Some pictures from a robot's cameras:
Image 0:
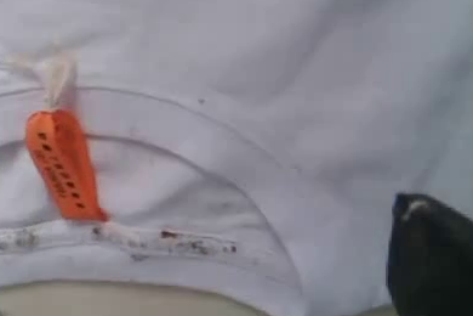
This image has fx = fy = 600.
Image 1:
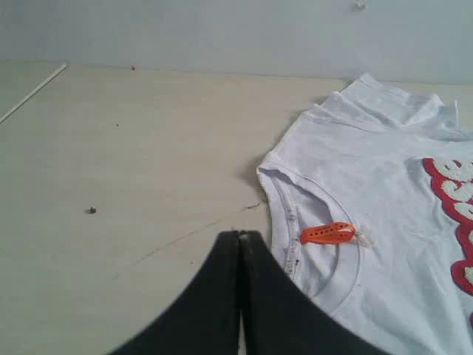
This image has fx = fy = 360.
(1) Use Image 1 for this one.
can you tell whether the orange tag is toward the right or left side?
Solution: right
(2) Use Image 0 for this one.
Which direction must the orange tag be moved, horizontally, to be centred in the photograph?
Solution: right
